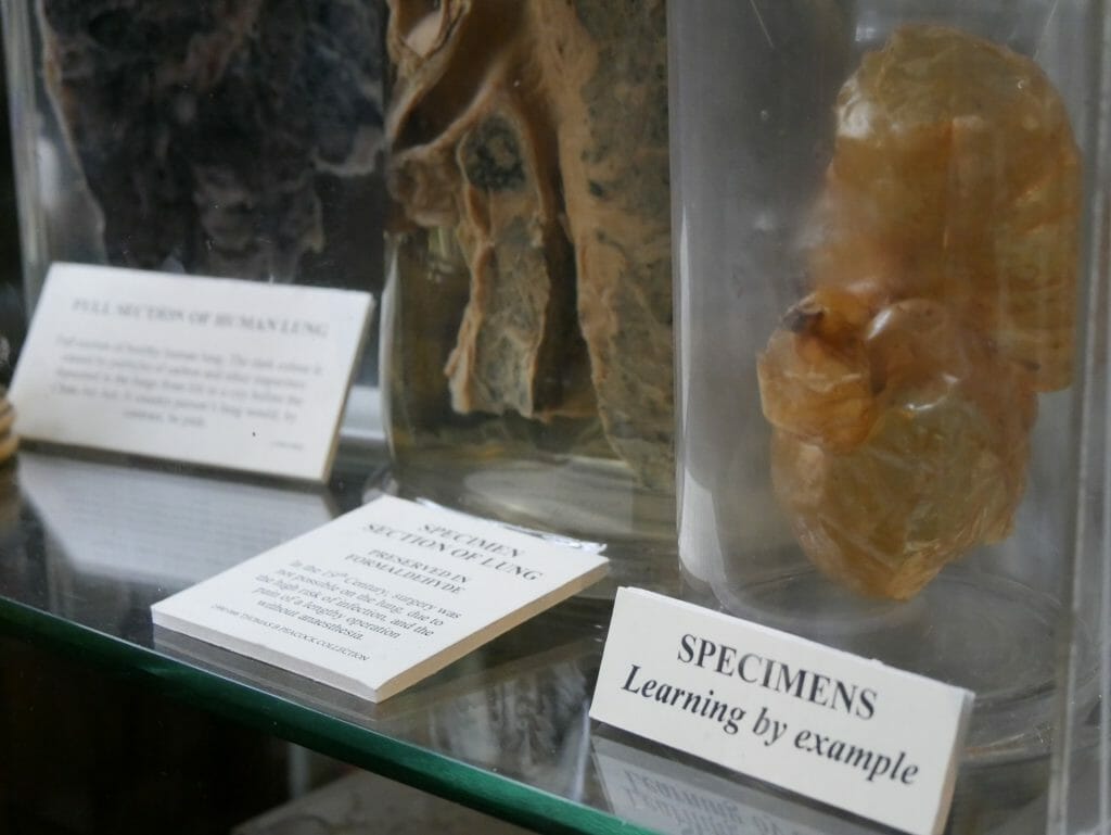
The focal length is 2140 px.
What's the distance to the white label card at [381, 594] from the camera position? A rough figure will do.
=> Maybe 56 centimeters.
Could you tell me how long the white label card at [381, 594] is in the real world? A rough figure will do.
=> I'd say 12 centimeters.
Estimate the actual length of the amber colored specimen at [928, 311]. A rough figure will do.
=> It comes to about 12 centimeters.
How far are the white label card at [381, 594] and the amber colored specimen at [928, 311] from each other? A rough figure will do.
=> Roughly 17 centimeters.
